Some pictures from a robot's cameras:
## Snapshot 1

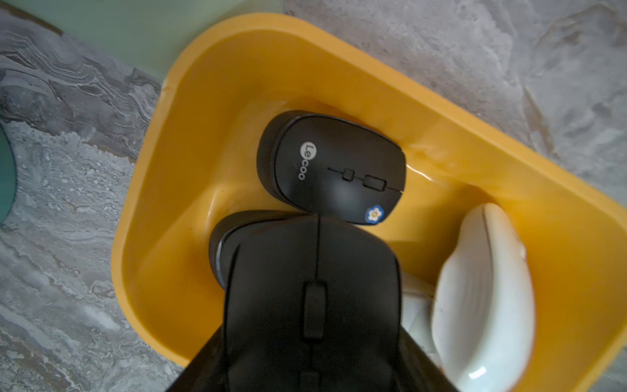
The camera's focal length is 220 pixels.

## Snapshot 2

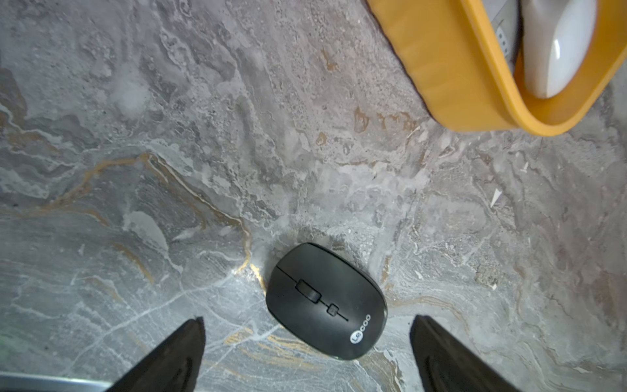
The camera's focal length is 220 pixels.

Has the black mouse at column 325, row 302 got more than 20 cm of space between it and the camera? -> nope
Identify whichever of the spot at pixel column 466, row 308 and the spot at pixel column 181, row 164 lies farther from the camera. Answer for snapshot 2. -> Farther: the spot at pixel column 466, row 308
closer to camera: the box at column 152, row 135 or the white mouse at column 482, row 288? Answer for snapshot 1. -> The box, by the look of it.
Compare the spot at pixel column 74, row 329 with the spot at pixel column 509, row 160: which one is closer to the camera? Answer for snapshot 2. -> The spot at pixel column 74, row 329 is nearer the lens.
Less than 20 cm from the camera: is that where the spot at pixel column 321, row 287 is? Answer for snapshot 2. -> yep
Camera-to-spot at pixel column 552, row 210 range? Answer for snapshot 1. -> 11.3 cm.
